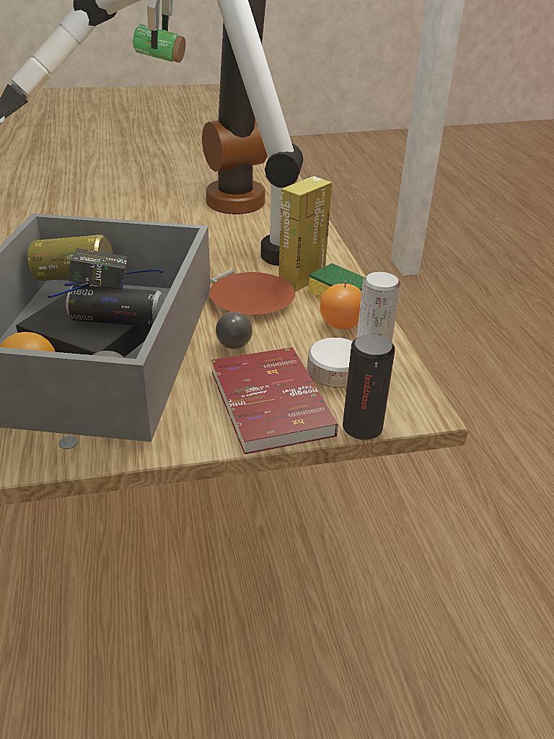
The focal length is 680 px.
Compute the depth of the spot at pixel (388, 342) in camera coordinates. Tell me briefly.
Close to 3 feet.
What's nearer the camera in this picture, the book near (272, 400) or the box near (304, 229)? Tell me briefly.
the book
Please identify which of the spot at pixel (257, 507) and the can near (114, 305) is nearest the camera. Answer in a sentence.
That's the can near (114, 305).
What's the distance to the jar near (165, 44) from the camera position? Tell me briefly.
About 5 feet from the camera.
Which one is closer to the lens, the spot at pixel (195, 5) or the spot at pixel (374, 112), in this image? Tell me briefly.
Going with the spot at pixel (195, 5).
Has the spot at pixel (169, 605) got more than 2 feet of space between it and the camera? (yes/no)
Yes
